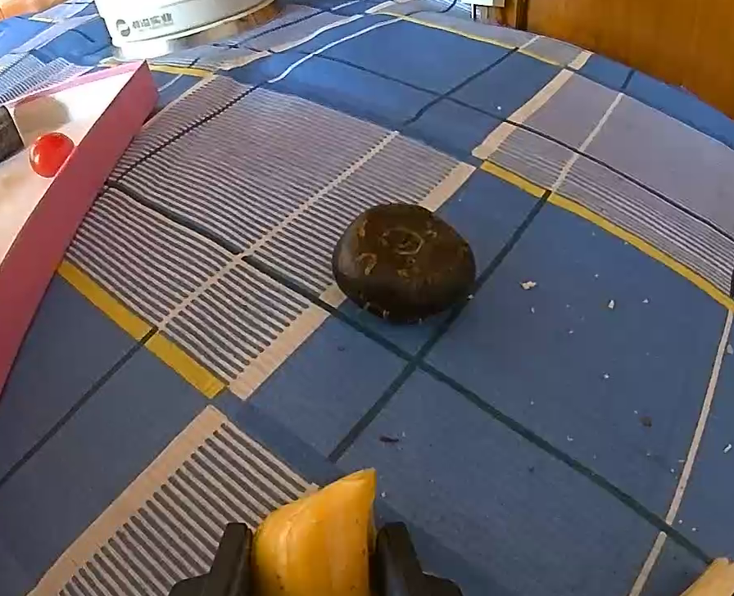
What distance is the yellow wedge located at x=321, y=581 from the camera at?
A: 0.135 m B: 0.298 m C: 0.091 m D: 0.201 m
C
Is the spot at pixel x=478, y=0 at less than 0.72 m from the camera?
A: Yes B: No
A
Estimate how far from the lens the plaid-clothed table located at x=571, y=356 is.
A: 0.262 m B: 0.160 m
B
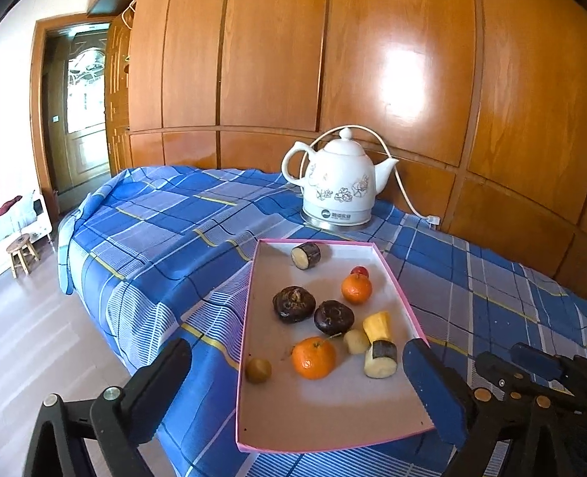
What distance is the small olive fruit located at x=258, y=370 from the camera at?
A: 0.690 m B: 0.108 m C: 0.372 m D: 0.201 m
D
Is the spot at pixel x=161, y=318 at less than 0.5 m from the camera?
A: No B: Yes
B
Estimate how far from the lens the wooden wardrobe wall located at x=340, y=60 is.
A: 0.358 m B: 0.525 m
B
